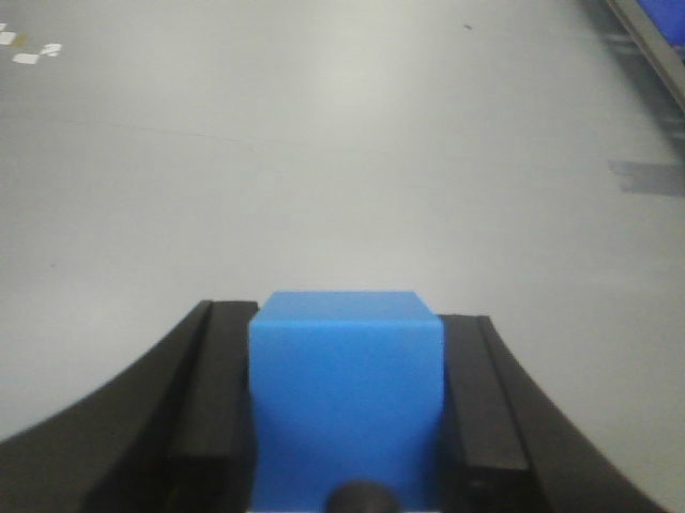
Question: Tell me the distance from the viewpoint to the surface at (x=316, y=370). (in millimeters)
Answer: The camera is 89 mm from the surface at (x=316, y=370).

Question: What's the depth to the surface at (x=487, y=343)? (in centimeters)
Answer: 9.9 cm or so.

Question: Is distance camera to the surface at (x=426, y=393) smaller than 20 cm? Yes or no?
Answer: yes

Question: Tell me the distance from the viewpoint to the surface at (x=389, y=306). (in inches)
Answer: It's 3.9 in away.

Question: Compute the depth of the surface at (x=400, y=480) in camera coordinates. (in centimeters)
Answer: It's 9.2 cm away.

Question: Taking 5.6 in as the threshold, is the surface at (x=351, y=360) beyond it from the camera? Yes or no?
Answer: no

